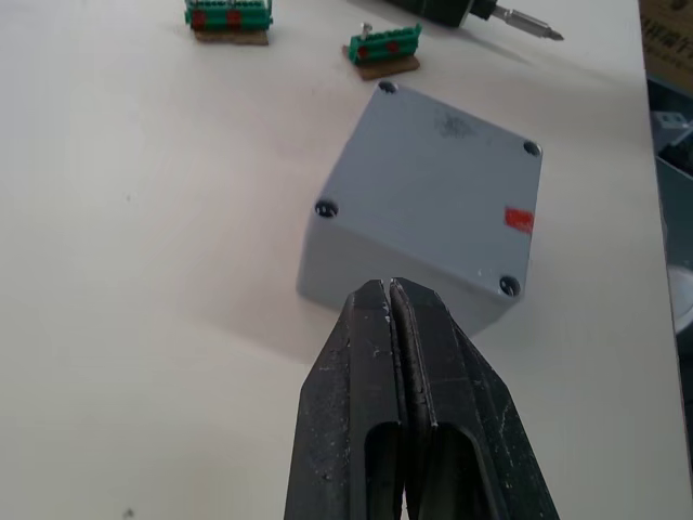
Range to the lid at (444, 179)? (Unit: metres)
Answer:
0.150 meters
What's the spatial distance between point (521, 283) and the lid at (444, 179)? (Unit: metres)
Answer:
0.044 meters
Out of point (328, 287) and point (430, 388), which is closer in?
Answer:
Point (430, 388)
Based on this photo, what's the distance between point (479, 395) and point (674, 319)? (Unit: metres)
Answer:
0.197 meters
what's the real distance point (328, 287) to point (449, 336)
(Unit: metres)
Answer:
0.093 meters
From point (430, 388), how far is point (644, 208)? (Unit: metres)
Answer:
0.241 meters
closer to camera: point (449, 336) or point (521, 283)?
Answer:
Point (449, 336)
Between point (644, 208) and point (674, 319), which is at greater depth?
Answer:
Point (644, 208)
